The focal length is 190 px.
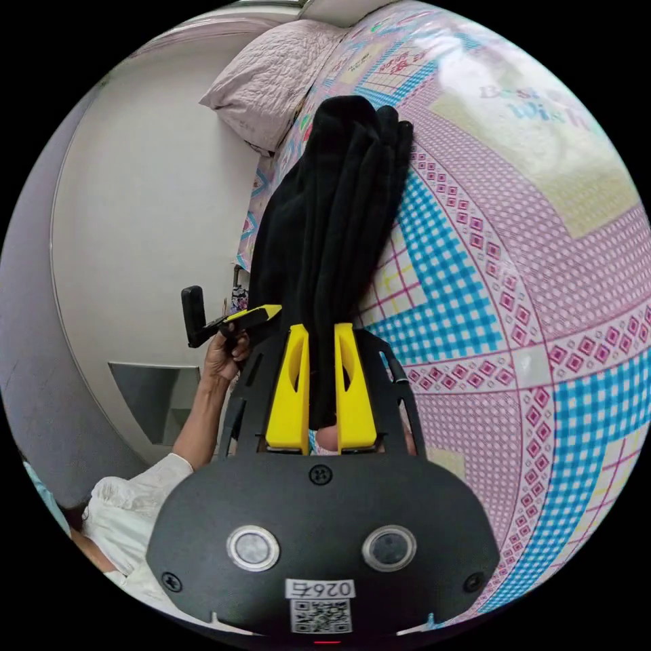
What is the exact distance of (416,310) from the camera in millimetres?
129

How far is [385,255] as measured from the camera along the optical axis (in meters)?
0.152

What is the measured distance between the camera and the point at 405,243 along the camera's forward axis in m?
0.134

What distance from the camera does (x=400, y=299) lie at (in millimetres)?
141

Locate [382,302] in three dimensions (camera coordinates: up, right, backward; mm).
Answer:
(25, 49, -158)

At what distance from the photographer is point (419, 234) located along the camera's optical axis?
0.123 meters

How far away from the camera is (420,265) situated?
0.124 m

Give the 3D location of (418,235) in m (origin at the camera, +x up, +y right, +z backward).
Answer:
(0.072, 0.071, -0.124)

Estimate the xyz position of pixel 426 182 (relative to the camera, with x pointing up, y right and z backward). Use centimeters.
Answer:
(11.7, 8.1, -11.0)

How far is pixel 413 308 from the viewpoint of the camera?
0.130 metres

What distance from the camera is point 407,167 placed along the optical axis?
0.121m

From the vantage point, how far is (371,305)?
169 millimetres
